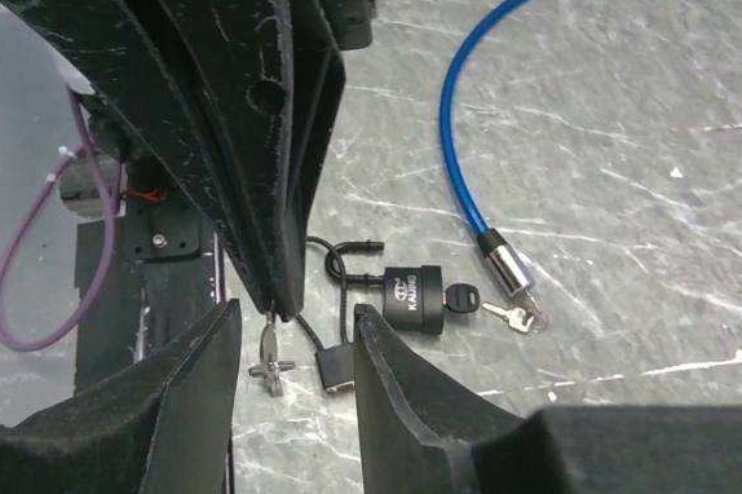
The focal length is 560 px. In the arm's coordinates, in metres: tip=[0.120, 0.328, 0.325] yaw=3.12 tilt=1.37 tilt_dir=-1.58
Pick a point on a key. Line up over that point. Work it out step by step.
Key: at (516, 316)
Going straight down, the gripper lands at: (328, 467)
Error right in the image ≈ 0.159 m
Error up in the image ≈ 0.117 m
Image right, in the arm's axes = (cos(yaw), sin(yaw)) = (cos(3.12), sin(3.12)) = (-1.000, 0.022)
Image up, in the arm's axes = (-sin(yaw), cos(yaw)) = (-0.022, -1.000)
Move = error right × image right + error up × image up = 0.159 × (-1.000, 0.022) + 0.117 × (-0.022, -1.000) = (-0.162, -0.114) m
New position = tip + move = (0.120, 0.328) + (-0.162, -0.114) = (-0.042, 0.214) m
Distance to move = √((-0.162)² + (-0.114)²) = 0.198 m
Lined up before the move (within 0.02 m)? 0.198 ≥ 0.02, so no
